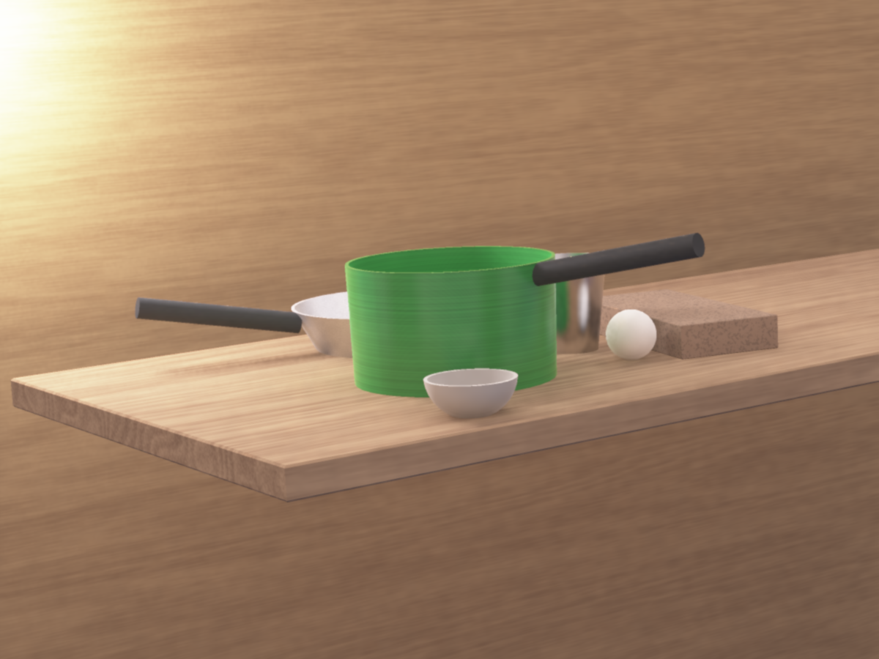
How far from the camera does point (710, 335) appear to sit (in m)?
1.906

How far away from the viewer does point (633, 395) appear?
68.27 inches

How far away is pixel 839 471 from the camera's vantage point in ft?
9.748

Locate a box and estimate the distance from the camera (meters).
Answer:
[696,324], 1.899 meters

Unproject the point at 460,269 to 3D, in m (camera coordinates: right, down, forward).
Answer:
(0.021, -0.060, 1.941)

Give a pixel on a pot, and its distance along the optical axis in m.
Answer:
[472, 309], 1.753 m

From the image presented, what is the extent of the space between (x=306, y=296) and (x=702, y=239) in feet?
2.670

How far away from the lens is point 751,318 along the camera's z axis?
1920mm

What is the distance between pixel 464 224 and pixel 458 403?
0.904 m

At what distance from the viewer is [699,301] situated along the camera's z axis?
2.045m

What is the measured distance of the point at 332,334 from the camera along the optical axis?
199.5 cm

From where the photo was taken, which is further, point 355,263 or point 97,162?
point 97,162

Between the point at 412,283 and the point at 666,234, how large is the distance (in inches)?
40.77

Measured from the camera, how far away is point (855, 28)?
2.895 metres

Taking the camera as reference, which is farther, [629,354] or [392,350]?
[629,354]

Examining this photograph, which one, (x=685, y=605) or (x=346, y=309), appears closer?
(x=346, y=309)

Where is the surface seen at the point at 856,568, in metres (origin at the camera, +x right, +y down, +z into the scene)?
(0.649, 0.372, 3.014)

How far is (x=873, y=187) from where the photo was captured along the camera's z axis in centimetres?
295.0

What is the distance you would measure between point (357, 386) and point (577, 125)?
0.887 m
